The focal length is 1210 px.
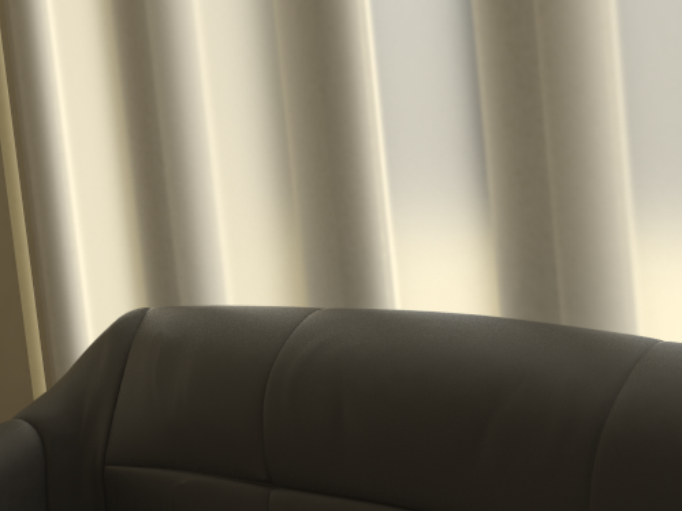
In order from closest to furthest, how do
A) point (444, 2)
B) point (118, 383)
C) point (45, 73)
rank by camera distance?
point (444, 2) < point (118, 383) < point (45, 73)

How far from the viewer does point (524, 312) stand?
2430mm

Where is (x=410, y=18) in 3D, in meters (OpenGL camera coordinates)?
(0.14, 0.48, -2.45)

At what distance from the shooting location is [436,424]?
2104 millimetres

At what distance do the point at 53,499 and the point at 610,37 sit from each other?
1.55 metres

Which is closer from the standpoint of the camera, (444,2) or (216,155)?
(444,2)

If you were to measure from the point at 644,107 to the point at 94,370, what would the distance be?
138 cm

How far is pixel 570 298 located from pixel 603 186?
9.2 inches

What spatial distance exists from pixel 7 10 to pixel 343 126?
48.7 inches

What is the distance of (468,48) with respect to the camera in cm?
238

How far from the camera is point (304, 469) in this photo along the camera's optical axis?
2.30 metres

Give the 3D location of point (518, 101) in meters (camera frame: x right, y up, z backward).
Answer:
(0.34, 0.30, -2.34)

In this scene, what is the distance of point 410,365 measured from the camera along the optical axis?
2.19 meters

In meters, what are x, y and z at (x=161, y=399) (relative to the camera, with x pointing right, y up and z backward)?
(-0.38, -0.30, -2.57)

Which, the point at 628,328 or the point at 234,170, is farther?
the point at 234,170

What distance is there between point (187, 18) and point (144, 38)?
17cm

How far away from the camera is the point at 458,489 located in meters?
2.08

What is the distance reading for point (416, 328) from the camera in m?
2.27

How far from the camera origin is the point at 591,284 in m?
2.32

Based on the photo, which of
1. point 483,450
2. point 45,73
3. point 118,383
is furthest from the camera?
point 45,73

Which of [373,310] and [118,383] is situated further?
[118,383]

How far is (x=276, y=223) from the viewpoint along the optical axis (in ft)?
9.23

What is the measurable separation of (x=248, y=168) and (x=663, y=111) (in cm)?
104
